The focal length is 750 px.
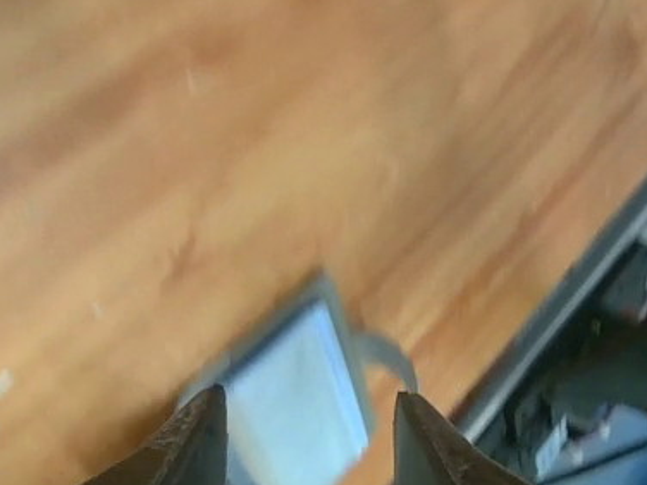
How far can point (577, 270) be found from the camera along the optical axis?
53.7cm

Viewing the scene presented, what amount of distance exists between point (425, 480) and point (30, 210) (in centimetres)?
16.5

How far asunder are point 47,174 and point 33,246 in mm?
22

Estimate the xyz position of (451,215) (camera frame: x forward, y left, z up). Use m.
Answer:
(0.389, -0.066, 0.013)

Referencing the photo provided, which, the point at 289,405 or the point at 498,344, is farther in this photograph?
the point at 498,344

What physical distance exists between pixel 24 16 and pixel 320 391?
191 mm

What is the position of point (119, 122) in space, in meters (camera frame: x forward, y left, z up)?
(0.239, 0.064, 0.037)

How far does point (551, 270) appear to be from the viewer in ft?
1.609

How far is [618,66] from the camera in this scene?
0.487 meters

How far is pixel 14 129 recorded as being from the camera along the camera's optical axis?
214 millimetres

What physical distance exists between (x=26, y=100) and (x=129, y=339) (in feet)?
0.289

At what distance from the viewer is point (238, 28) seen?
0.867ft

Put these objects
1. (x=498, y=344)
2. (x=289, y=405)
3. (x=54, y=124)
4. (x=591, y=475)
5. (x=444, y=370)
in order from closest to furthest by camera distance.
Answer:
(x=54, y=124)
(x=289, y=405)
(x=444, y=370)
(x=498, y=344)
(x=591, y=475)

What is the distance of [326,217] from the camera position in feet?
1.048

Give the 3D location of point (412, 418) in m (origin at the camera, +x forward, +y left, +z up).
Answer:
(0.122, -0.015, -0.029)

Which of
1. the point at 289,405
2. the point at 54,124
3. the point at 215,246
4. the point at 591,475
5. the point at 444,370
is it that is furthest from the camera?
the point at 591,475

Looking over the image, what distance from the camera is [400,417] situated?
0.412 ft

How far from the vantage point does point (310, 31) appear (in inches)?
11.37

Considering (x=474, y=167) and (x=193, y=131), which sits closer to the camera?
(x=193, y=131)

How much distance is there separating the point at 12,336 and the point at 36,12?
95 millimetres

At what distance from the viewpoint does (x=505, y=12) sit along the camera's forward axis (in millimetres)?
380

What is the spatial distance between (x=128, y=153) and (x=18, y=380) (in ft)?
0.265
